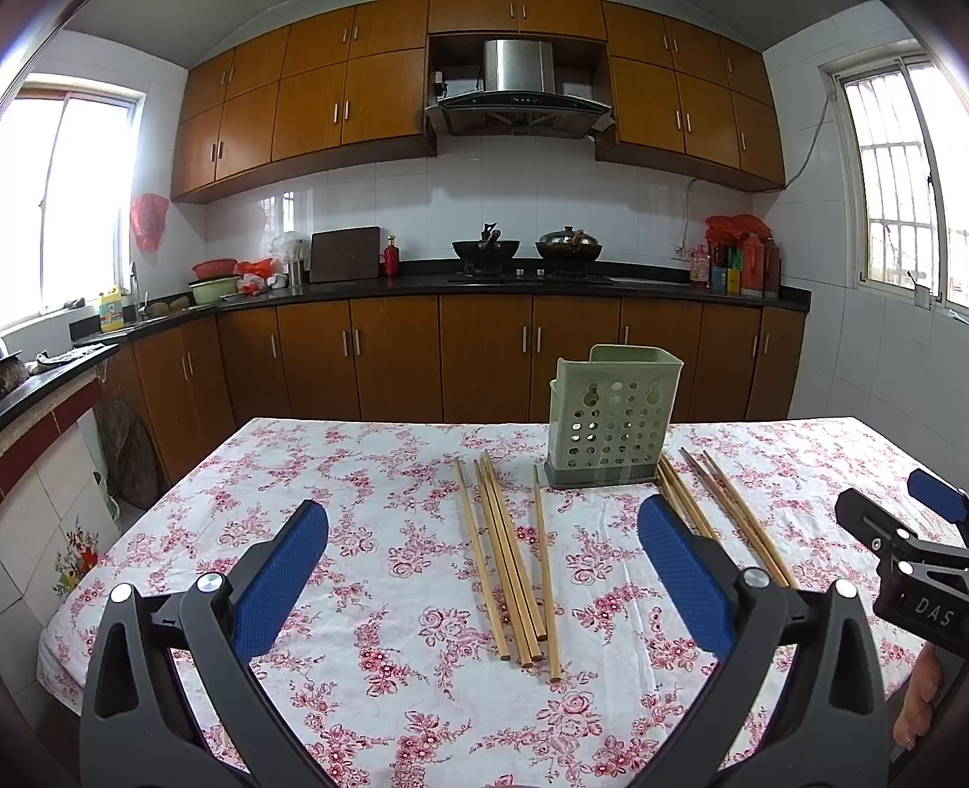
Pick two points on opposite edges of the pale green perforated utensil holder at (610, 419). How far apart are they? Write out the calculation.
True span ≈ 14.8 cm
Edge pixels: (609, 485), (618, 345)
Apparent span = sqrt((618 - 609)^2 + (485 - 345)^2) = 140 px
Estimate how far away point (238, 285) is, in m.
1.71
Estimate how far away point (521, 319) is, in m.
1.43
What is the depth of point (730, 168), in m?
1.33
